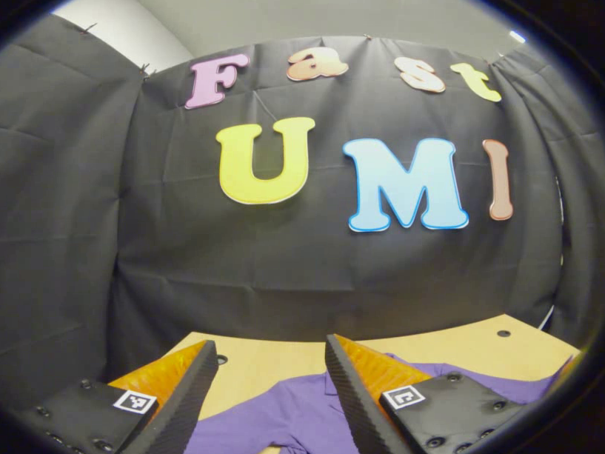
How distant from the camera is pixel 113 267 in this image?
828mm

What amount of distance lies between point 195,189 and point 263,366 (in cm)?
74.5

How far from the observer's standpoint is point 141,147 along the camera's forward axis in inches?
36.84

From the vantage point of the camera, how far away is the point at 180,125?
0.92 metres

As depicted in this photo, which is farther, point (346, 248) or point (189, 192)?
point (189, 192)

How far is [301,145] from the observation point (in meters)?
0.80

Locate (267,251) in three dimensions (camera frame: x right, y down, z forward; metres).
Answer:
(-0.111, 0.090, 0.754)

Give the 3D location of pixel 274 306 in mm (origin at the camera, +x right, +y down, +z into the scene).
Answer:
(-86, 295, 725)

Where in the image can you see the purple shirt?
(305,421)

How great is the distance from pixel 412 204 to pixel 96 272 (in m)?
1.27

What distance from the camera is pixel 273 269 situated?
0.74 metres

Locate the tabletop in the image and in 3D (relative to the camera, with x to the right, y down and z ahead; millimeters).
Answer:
(275,365), at (-57, 418, 529)

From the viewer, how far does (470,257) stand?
2.189 feet

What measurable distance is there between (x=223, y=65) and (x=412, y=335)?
1.72 meters

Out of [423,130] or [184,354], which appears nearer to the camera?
[184,354]

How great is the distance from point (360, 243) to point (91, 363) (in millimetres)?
1209

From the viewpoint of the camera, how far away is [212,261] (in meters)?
0.78

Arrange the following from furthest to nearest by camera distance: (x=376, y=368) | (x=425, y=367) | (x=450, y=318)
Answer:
(x=450, y=318)
(x=425, y=367)
(x=376, y=368)

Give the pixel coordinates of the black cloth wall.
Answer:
(38, 206)

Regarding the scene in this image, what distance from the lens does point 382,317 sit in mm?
683
